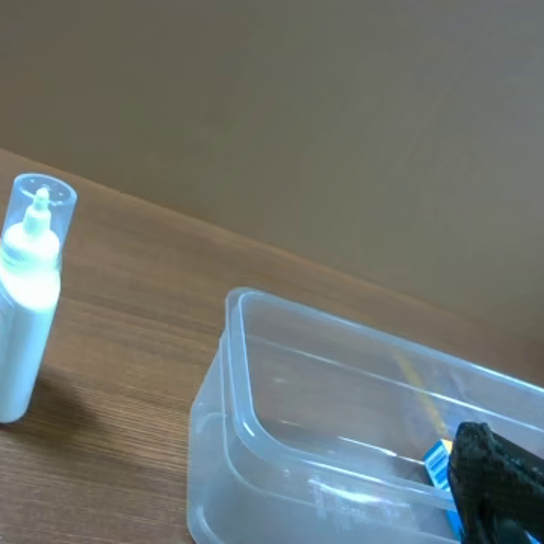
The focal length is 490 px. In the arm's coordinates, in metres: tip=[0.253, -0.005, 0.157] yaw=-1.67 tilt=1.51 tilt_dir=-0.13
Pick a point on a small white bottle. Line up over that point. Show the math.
Small white bottle: at (23, 292)
Going straight down, the gripper lands: below the picture
Offset right in the picture ≈ -0.068 m
Offset up in the picture ≈ 0.134 m
Picture right, in the arm's axes = (cos(yaw), sin(yaw)) = (cos(-1.67), sin(-1.67)) = (-0.099, -0.995)
Picture up, in the arm's axes = (-sin(yaw), cos(yaw)) = (0.995, -0.099)
Move = offset right × picture right + offset up × picture up = -0.068 × (-0.099, -0.995) + 0.134 × (0.995, -0.099) = (0.140, 0.054) m
New position = tip + move = (0.253, -0.005) + (0.140, 0.054) = (0.393, 0.049) m
Length of the move = √(0.140² + 0.054²) = 0.150 m
Lined up to begin with (within 0.02 m)? 0.150 ≥ 0.02, so no
